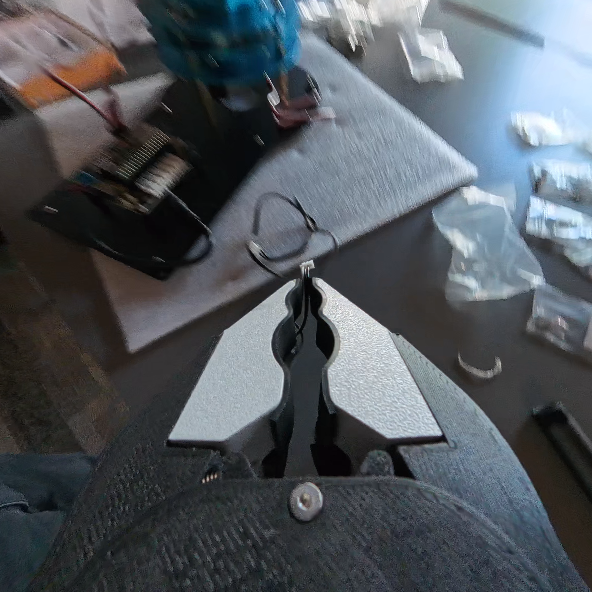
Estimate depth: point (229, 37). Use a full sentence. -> The estimated depth of point (229, 37) from the camera is 20.5 centimeters.
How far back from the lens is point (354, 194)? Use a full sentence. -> Looking through the camera, point (354, 194) is about 23.7 centimeters away.
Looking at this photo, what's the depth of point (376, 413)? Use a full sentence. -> The depth of point (376, 413) is 6.8 centimeters.
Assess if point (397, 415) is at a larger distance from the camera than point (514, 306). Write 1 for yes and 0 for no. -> 0
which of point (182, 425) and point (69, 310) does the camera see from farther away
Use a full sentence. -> For point (182, 425) versus point (69, 310), the deeper object is point (69, 310).
